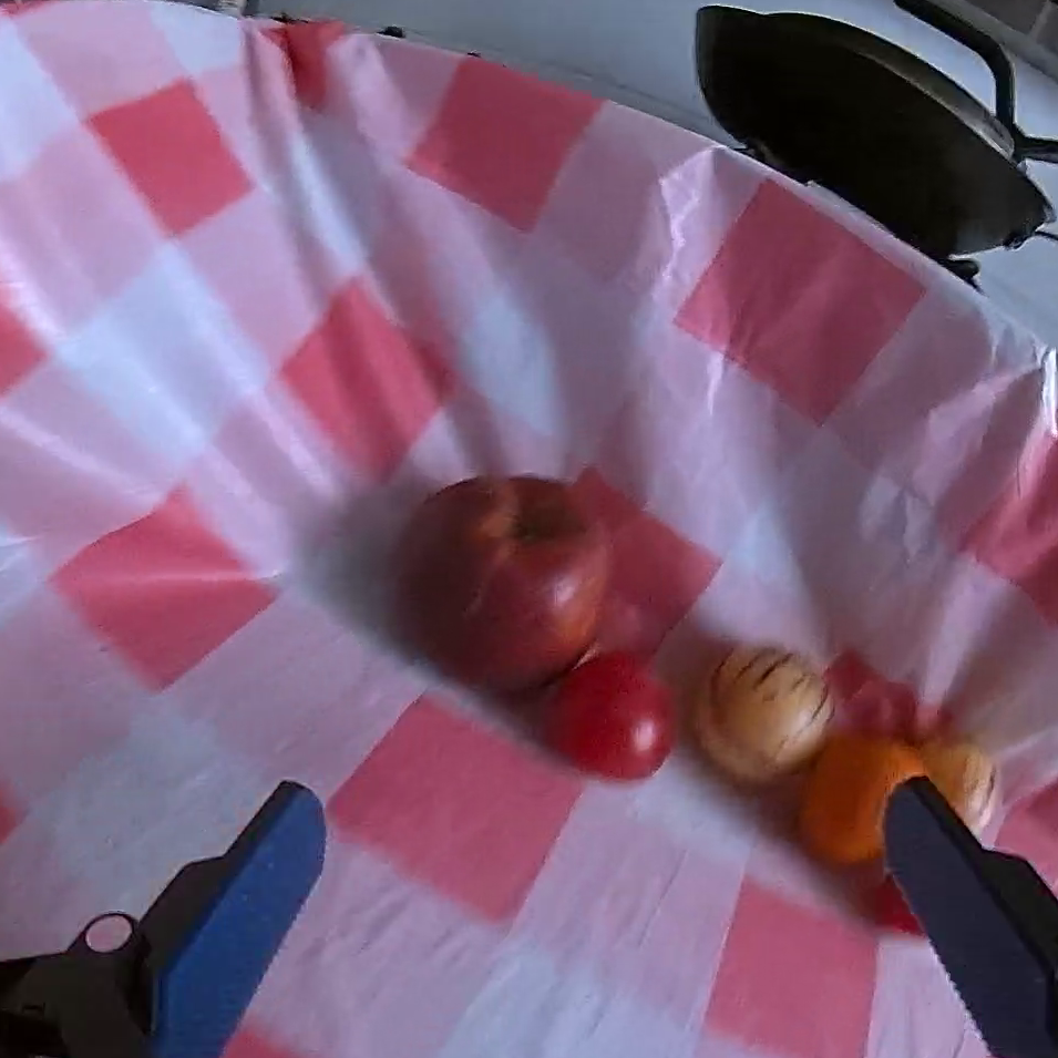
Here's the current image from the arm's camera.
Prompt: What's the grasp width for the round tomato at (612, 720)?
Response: Close to 3.6 cm.

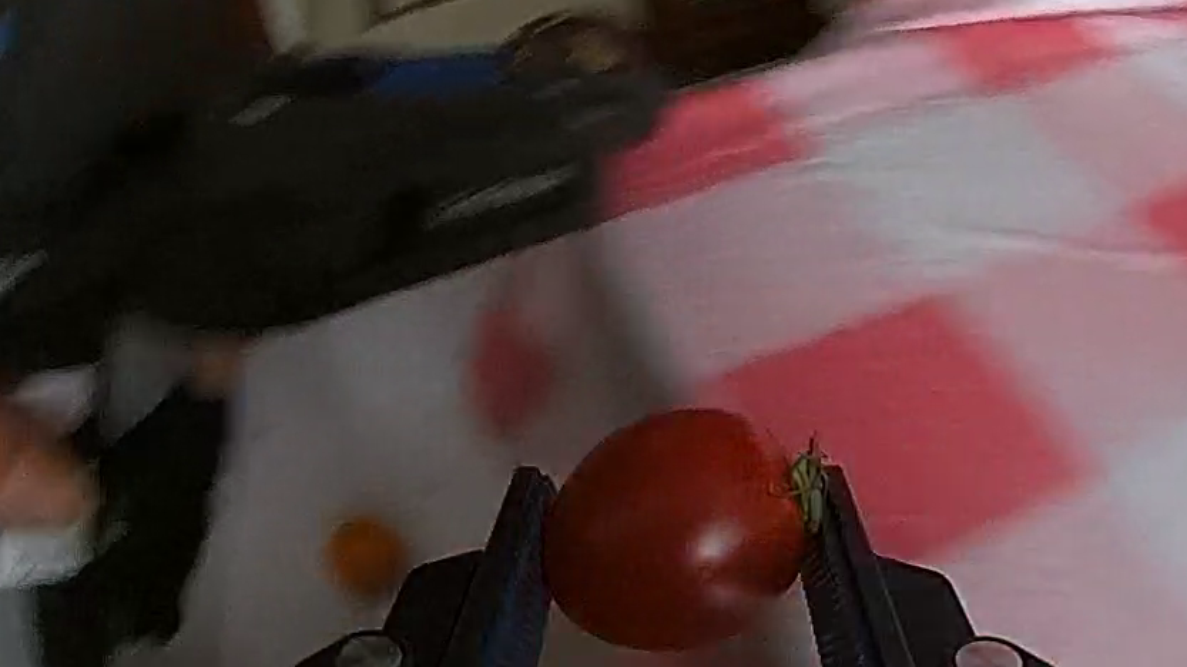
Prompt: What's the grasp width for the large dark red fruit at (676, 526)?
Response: Close to 3.4 cm.

